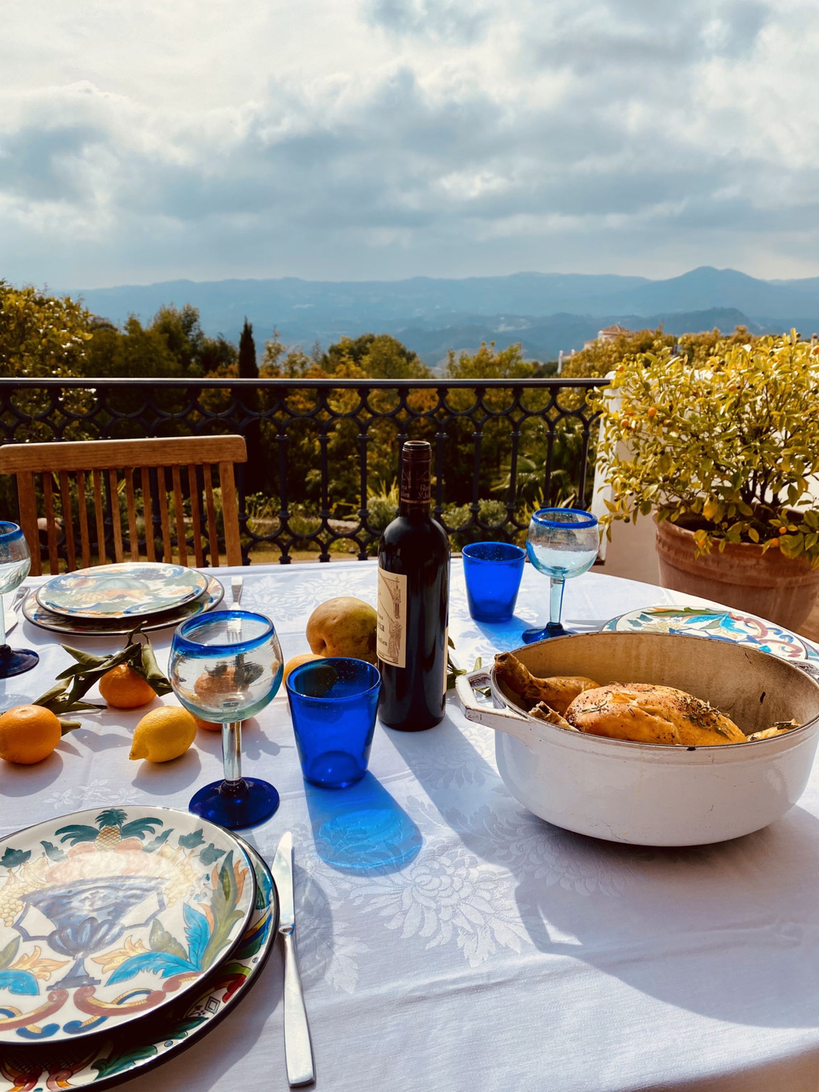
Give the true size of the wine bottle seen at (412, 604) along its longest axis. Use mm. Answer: 293 mm end to end.
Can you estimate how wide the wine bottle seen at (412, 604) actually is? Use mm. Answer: Somewhere near 68 mm.
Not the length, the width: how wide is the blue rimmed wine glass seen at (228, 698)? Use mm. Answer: Around 77 mm, I'd say.
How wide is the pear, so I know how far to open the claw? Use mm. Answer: I'd put it at 79 mm.
